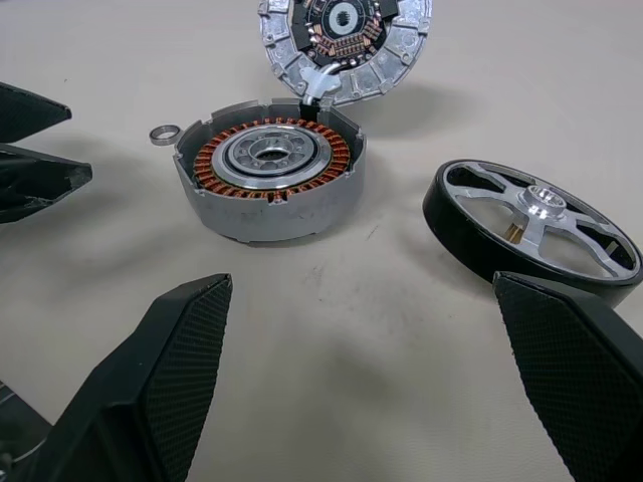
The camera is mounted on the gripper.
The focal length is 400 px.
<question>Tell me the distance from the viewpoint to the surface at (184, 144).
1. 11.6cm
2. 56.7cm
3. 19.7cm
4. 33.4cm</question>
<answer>3</answer>
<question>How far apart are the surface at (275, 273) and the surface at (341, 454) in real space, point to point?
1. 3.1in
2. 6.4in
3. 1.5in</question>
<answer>1</answer>
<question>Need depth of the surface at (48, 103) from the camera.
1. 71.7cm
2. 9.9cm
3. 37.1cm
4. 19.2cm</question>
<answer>4</answer>
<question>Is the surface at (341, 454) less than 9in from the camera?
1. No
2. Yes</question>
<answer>2</answer>
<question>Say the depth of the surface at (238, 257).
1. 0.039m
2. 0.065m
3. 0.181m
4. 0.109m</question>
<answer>3</answer>
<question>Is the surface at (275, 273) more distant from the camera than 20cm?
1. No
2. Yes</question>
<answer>1</answer>
